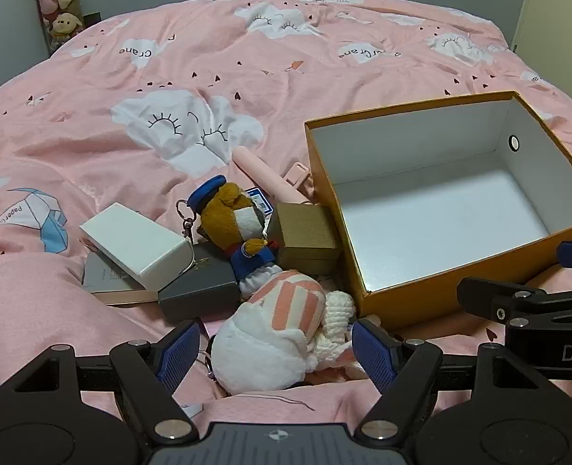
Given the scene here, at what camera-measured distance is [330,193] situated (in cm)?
33.1

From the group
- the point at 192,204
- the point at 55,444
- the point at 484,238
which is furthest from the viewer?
the point at 484,238

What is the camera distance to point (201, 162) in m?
0.491

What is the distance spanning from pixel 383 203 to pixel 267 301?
0.249 m

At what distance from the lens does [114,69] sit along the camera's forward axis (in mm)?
646

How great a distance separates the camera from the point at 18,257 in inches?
10.05

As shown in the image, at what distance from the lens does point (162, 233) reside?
32.7 centimetres

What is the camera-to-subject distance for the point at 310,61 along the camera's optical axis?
0.691 m

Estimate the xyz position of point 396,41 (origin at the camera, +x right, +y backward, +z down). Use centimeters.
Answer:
(31.4, -85.9, -54.4)

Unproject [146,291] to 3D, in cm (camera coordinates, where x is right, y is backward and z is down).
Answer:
(-13.1, -31.1, 5.5)

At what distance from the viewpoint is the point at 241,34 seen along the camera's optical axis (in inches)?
30.35

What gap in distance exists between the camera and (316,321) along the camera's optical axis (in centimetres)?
26.1

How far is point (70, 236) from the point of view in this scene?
34.6 centimetres

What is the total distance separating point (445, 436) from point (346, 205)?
0.406 metres

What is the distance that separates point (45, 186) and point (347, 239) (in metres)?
0.363

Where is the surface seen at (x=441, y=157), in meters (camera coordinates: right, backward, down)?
(0.221, -0.458, -0.107)

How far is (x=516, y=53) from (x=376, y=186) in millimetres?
2787

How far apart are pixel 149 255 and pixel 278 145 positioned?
0.262 meters

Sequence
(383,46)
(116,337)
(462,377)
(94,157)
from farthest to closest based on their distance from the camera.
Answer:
1. (383,46)
2. (94,157)
3. (116,337)
4. (462,377)

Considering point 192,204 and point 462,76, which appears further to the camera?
point 462,76

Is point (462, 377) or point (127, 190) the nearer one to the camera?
point (462, 377)
